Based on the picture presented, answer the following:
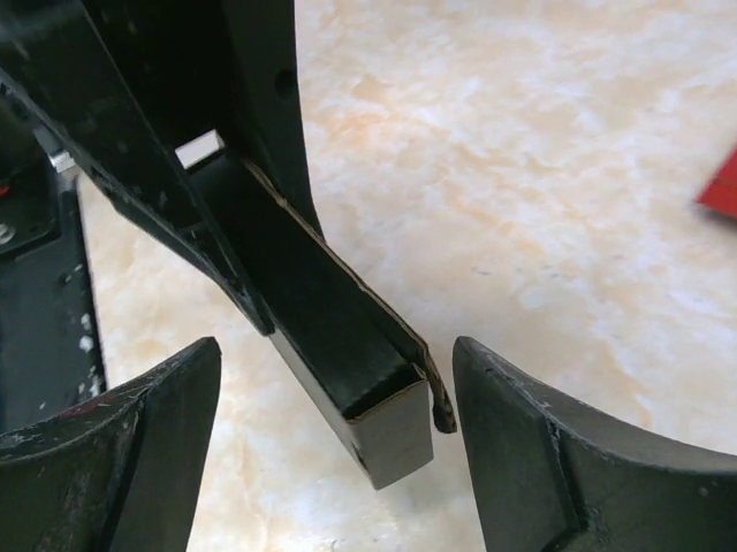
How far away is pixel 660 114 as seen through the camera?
0.346 meters

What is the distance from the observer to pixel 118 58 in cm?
12.8

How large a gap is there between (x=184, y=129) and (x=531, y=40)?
334mm

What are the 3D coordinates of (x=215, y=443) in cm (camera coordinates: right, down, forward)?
(-8.2, 9.0, 26.3)

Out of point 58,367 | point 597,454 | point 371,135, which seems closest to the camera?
point 597,454

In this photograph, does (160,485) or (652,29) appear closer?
(160,485)

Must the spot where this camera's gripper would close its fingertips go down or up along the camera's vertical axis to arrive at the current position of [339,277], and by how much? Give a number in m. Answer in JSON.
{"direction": "up", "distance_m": 0.021}

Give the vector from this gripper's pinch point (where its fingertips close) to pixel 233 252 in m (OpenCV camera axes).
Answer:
(-0.033, -0.029, 0.006)

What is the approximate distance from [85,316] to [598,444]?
1.064ft

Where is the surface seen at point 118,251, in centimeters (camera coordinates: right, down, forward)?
(-17.6, -1.7, 34.3)

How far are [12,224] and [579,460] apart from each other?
0.413 m

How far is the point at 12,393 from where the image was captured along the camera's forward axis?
0.289m

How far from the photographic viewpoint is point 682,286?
0.912ft

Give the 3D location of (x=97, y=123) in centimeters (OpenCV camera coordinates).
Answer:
(-6.4, -3.6, 11.4)

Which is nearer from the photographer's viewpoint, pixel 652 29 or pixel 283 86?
pixel 283 86

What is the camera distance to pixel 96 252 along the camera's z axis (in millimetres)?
345

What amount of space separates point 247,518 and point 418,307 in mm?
143

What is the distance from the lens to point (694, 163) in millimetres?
321

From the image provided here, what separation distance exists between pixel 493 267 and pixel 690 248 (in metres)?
0.111

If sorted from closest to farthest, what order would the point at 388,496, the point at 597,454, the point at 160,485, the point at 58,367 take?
the point at 597,454, the point at 160,485, the point at 388,496, the point at 58,367

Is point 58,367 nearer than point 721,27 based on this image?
Yes

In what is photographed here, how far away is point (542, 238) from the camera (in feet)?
1.003

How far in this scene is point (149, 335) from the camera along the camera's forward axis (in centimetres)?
30.4

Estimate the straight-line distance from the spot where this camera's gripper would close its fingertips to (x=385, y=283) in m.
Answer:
0.156

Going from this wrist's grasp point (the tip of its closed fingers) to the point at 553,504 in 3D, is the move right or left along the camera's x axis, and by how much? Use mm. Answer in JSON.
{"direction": "right", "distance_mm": 38}

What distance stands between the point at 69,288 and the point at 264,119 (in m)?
0.261

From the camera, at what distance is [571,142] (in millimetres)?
343
